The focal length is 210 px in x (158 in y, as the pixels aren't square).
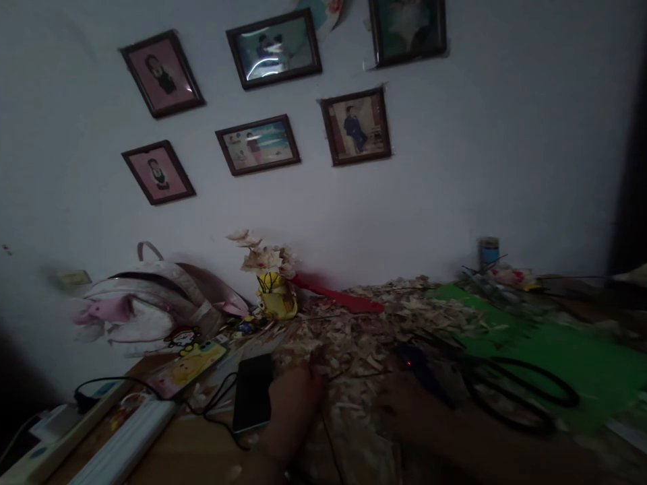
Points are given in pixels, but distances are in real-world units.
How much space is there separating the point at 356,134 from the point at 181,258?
73.0 cm

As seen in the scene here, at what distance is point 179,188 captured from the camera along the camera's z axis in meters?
0.581

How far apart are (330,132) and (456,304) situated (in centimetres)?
66.1

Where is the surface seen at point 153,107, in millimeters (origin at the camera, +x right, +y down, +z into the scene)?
(-451, -478, 509)

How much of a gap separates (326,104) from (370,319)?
727 millimetres

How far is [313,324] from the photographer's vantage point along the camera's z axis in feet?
1.889

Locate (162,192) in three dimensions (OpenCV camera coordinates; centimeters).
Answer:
(-48.5, -19.9, 58.6)

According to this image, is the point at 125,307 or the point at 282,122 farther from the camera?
the point at 282,122

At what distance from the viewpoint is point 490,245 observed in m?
0.632

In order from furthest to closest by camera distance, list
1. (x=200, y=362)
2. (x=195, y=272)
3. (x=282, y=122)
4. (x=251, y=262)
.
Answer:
(x=195, y=272), (x=282, y=122), (x=200, y=362), (x=251, y=262)

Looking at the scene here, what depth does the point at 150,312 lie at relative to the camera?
42.5 cm

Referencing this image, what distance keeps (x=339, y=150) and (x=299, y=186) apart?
20.1 centimetres

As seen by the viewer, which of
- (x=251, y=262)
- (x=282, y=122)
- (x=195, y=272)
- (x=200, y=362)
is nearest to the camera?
(x=251, y=262)

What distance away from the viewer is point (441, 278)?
0.726 metres

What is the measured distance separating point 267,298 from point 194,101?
0.729 m

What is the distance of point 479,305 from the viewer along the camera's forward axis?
560 mm

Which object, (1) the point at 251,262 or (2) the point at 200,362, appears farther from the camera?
(2) the point at 200,362

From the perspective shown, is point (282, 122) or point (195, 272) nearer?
point (282, 122)

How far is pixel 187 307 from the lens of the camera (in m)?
0.512

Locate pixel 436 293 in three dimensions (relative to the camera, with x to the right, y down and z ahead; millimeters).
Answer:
(298, 183, 603)

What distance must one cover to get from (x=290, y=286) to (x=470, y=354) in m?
0.447

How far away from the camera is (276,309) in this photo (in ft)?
1.960

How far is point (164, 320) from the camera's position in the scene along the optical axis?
42.9cm
